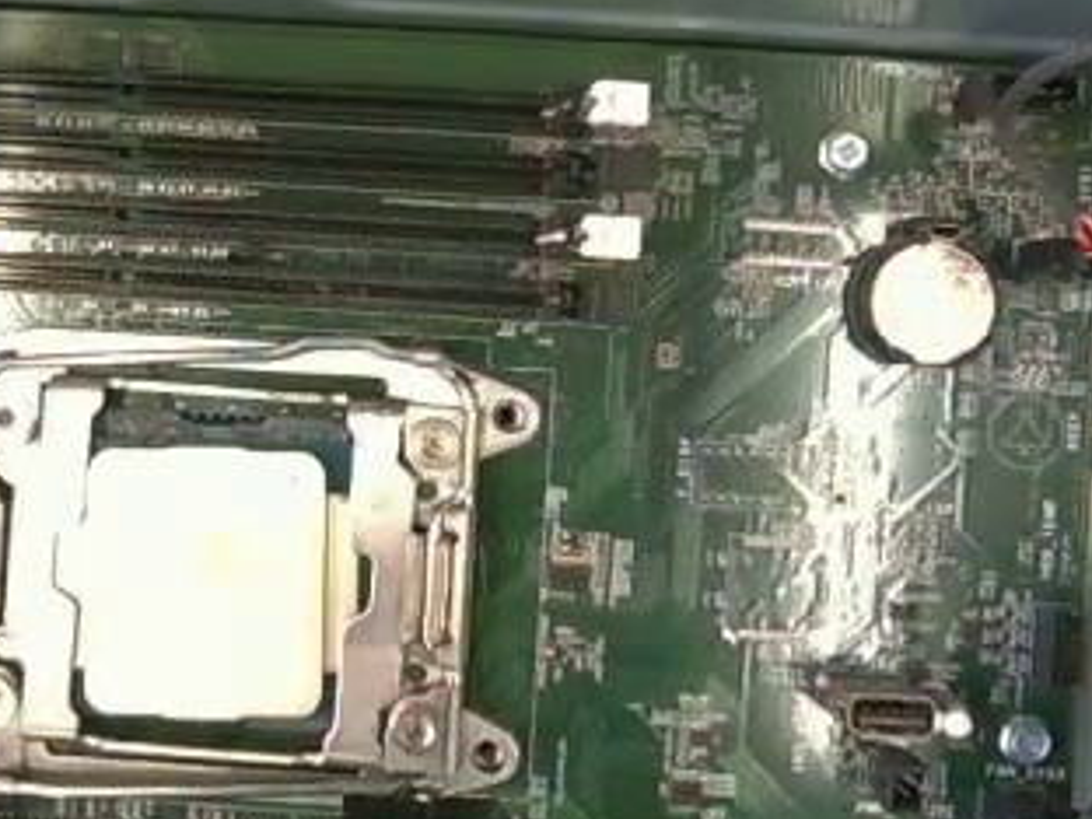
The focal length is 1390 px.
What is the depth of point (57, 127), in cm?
23.4
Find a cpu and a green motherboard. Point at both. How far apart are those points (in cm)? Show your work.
Cpu: at (215, 586), depth ≈ 22.4 cm
Green motherboard: at (764, 516), depth ≈ 23.1 cm
Gap across the image ≈ 9.2 cm
Depth gap = 23.1 − 22.4 = 0.7 cm
Total distance = √(gap across the image² + depth gap²) = √(9.2² + 0.7²) = 9.2 cm
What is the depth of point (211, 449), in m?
0.226
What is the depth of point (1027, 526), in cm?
23.0
